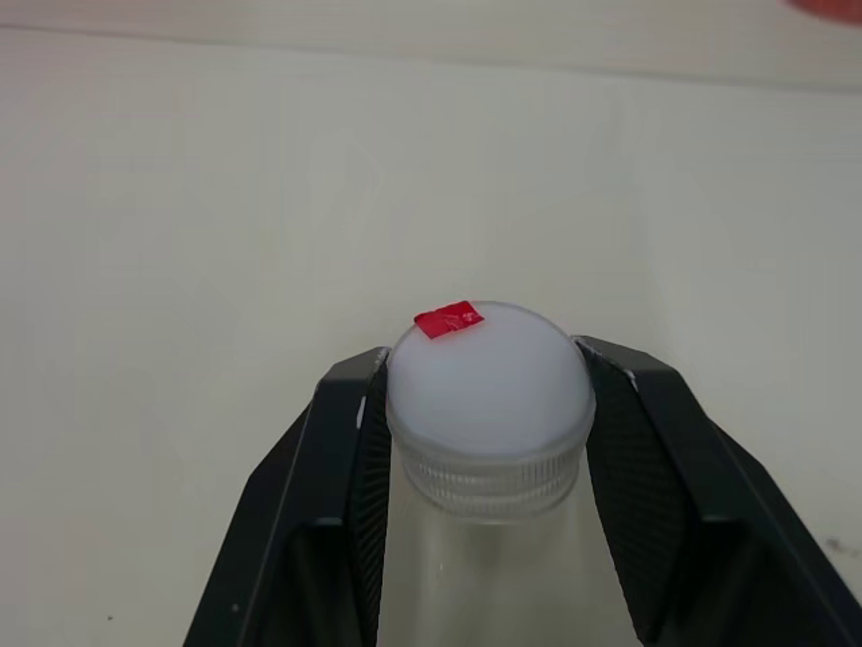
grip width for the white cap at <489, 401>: 3 cm
